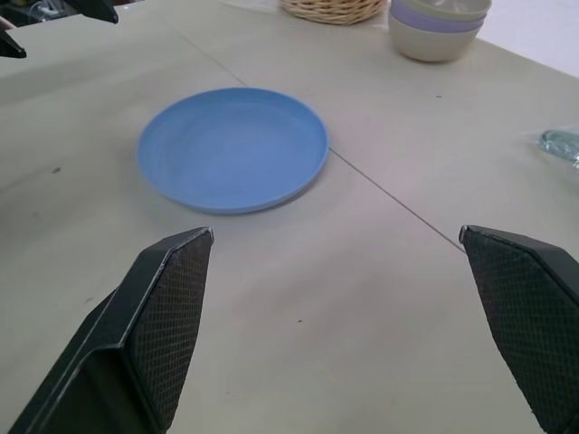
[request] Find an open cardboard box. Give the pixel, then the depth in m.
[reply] no open cardboard box in this image
